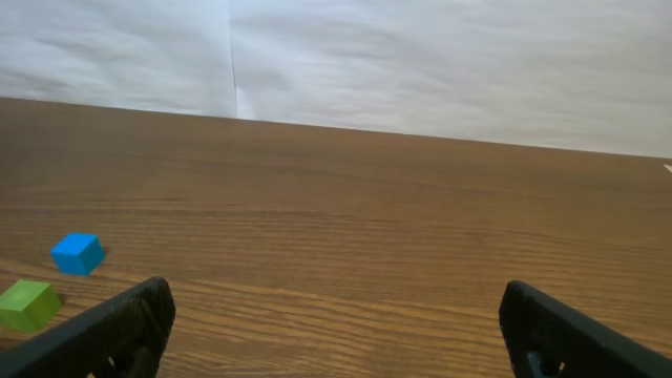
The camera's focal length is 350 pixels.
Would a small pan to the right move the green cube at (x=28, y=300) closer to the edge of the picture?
yes
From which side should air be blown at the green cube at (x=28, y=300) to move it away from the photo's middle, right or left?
right
